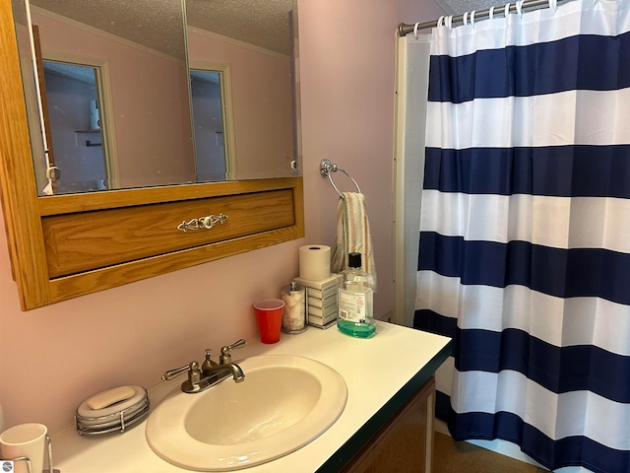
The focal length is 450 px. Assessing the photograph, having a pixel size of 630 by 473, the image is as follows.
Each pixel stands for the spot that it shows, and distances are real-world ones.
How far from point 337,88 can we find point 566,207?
2.90 feet

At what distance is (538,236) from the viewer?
162cm

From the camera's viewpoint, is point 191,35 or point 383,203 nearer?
point 191,35

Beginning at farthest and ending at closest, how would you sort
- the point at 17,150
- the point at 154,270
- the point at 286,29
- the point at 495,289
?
1. the point at 495,289
2. the point at 286,29
3. the point at 154,270
4. the point at 17,150

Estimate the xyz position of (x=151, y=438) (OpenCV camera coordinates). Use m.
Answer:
(-0.32, 0.39, 0.88)

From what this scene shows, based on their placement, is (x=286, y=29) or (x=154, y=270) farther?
(x=286, y=29)

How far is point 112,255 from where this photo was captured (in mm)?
816

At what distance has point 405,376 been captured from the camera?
110 cm

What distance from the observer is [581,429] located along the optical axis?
1690 mm

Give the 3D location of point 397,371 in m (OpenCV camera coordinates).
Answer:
(0.21, 0.34, 1.13)

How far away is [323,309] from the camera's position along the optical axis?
54.8 inches

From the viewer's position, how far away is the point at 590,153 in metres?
1.50

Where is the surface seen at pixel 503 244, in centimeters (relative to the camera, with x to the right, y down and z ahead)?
(70, 3, 168)

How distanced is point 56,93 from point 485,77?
1.42m

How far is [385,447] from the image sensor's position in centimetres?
104

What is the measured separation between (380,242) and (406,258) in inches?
7.0

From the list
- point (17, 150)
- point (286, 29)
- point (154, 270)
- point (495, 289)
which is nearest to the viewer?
point (17, 150)

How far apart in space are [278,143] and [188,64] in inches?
12.3

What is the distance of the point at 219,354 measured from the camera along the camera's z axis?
1.22 metres

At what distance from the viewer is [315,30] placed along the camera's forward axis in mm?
1454

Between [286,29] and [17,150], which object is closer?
[17,150]

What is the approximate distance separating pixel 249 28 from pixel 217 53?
0.49 feet

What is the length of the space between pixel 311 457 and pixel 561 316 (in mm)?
1169
